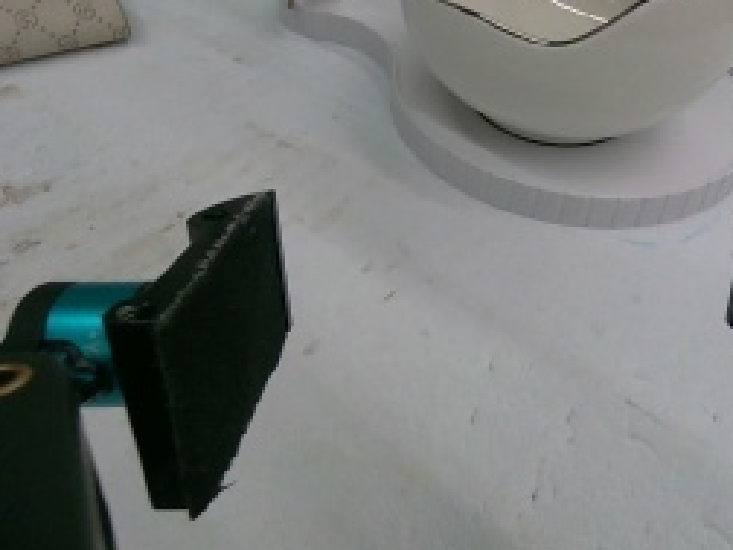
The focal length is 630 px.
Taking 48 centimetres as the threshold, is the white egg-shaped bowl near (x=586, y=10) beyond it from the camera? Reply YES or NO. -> NO
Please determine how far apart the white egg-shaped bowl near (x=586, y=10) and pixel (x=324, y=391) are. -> 20.9 centimetres
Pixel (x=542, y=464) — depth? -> 17.1 centimetres
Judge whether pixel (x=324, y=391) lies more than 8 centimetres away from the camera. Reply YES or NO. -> YES
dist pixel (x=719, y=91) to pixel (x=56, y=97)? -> 30.0 centimetres
